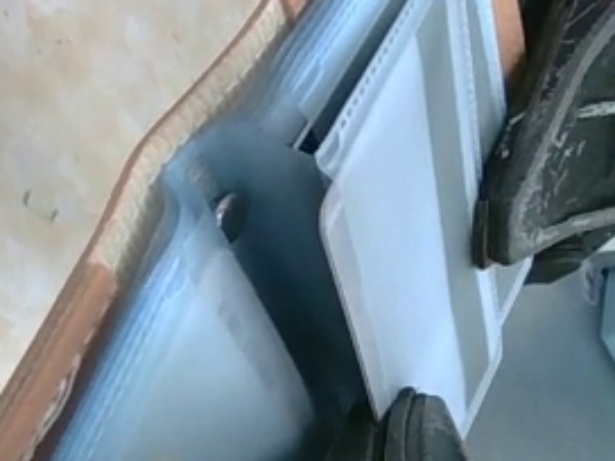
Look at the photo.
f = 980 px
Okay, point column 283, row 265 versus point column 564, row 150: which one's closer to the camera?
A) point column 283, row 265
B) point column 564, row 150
A
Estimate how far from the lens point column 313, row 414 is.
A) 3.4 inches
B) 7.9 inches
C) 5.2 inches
C
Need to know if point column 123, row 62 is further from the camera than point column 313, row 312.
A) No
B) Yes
B
